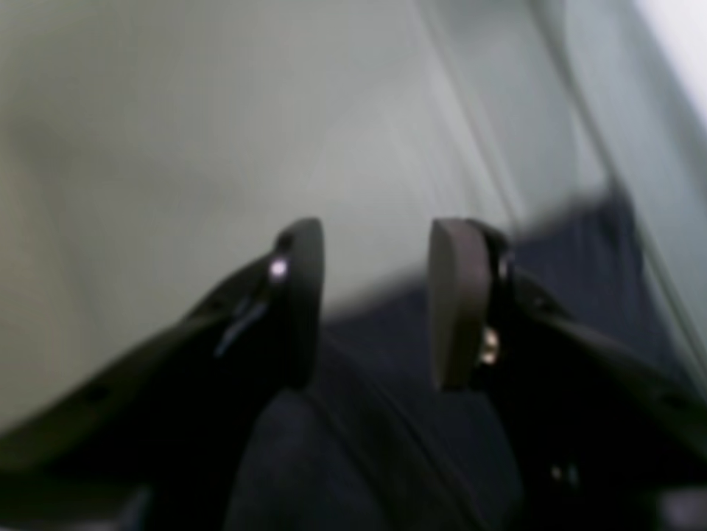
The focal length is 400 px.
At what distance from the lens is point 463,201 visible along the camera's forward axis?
0.755 ft

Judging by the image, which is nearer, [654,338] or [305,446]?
[305,446]

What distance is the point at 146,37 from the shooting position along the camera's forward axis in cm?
18.6

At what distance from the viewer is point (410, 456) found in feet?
0.580

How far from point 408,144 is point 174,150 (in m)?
0.120

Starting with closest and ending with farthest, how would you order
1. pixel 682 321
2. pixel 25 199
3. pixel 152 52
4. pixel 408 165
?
pixel 25 199
pixel 152 52
pixel 408 165
pixel 682 321

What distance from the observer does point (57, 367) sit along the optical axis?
14.4 cm

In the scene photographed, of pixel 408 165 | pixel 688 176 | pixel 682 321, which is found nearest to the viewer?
pixel 408 165

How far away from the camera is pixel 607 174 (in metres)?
0.287

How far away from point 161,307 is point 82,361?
3.1 centimetres

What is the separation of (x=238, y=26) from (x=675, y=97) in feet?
1.284

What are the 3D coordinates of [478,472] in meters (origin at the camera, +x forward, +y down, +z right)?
(0.184, 0.098, 0.059)

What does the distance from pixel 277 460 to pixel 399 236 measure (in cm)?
11.8

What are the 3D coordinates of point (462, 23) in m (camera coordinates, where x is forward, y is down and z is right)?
(0.268, -0.164, 0.074)

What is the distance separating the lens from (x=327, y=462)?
164 millimetres

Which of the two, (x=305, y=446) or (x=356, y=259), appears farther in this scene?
(x=356, y=259)

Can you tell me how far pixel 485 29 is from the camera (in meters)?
0.275

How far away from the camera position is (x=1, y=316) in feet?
0.463

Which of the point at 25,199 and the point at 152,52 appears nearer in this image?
the point at 25,199

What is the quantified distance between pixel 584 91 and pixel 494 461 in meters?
0.282

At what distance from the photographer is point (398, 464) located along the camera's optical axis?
17.4 centimetres

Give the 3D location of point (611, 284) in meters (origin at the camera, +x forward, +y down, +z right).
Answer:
(0.255, 0.013, 0.173)

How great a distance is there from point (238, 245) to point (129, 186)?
0.155 ft
